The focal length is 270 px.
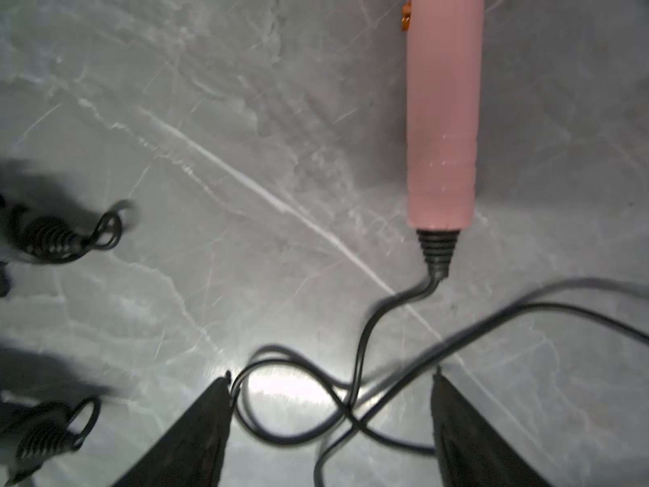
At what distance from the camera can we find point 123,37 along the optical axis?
18.4cm

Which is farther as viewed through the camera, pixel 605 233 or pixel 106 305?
pixel 106 305

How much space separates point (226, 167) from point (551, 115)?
0.196m

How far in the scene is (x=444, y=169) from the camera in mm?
133

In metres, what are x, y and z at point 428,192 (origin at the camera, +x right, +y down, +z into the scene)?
(0.053, -0.024, 0.138)

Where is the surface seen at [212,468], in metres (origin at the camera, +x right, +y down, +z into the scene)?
(-0.034, 0.063, 0.083)

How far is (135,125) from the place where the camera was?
0.191 metres

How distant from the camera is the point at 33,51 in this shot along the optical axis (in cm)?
19.7

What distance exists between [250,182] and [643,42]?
8.96 inches

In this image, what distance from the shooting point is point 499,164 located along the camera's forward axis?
15.8 cm

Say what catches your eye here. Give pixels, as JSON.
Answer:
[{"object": "crossed cord", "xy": [359, 350]}]

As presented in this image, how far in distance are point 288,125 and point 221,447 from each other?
157 millimetres

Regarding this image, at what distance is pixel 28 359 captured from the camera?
23.3 cm

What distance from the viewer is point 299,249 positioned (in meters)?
0.183

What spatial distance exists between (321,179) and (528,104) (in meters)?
0.123

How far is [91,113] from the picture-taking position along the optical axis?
7.68 inches

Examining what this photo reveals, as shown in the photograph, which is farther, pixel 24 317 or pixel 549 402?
pixel 24 317

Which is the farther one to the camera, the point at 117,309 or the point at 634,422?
the point at 117,309
